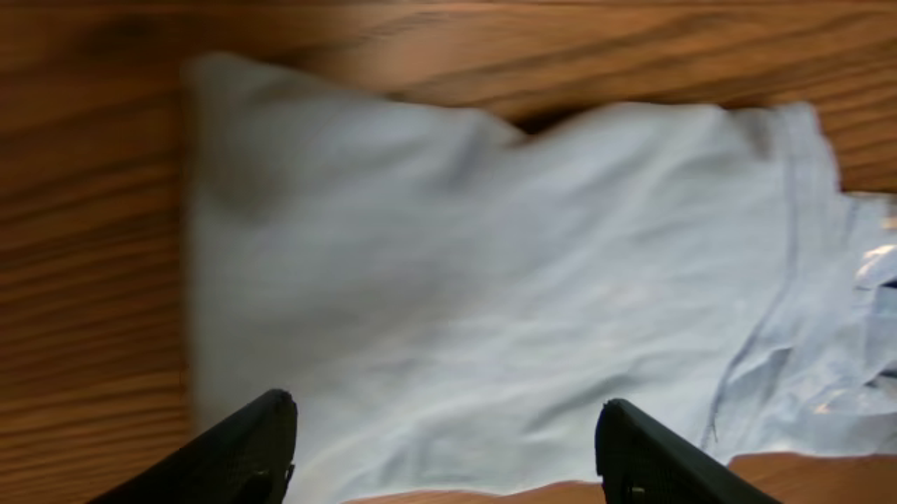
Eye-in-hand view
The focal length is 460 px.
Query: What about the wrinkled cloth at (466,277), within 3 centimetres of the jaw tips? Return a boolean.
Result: false
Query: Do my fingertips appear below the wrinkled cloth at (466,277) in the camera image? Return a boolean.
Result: true
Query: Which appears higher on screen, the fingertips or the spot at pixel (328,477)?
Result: the fingertips
